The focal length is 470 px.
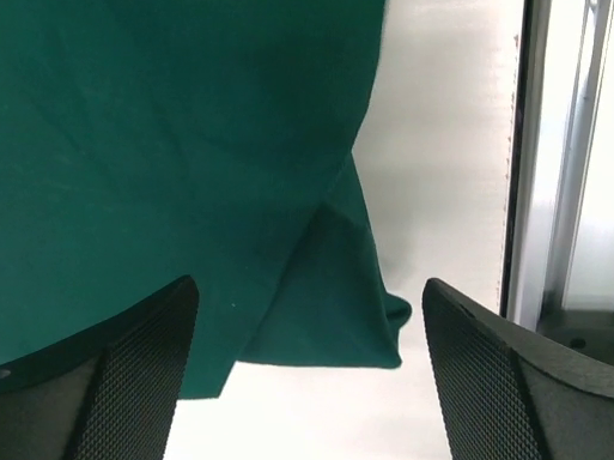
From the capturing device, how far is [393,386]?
25.4 centimetres

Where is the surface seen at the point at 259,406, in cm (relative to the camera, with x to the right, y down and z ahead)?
(-2.9, 10.9, 28.9)

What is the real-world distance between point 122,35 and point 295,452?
0.265 meters

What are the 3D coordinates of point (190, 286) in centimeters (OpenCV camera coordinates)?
(-3.5, 1.7, 14.1)

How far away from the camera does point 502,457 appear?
87 millimetres

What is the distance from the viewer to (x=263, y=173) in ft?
0.572

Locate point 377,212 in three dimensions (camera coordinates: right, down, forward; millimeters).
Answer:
(30, -7, 199)

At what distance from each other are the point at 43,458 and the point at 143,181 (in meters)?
0.136

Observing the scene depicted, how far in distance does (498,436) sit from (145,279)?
0.162 m

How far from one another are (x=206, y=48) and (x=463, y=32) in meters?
0.088

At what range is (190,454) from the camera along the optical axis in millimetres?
337

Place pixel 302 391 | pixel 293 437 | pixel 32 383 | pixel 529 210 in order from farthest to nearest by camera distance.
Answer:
pixel 293 437
pixel 302 391
pixel 529 210
pixel 32 383

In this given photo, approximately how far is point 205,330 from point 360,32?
0.136m

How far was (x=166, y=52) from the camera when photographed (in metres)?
0.162

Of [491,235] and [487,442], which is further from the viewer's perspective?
[491,235]

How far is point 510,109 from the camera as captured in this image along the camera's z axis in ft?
0.541

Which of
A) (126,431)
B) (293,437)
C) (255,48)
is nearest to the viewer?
(126,431)

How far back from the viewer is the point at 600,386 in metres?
0.065

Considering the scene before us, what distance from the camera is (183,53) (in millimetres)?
161

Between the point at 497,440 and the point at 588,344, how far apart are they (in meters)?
0.146

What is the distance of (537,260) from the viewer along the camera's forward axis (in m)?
0.194

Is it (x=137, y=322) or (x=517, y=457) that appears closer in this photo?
(x=517, y=457)

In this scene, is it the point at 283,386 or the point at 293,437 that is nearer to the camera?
the point at 283,386
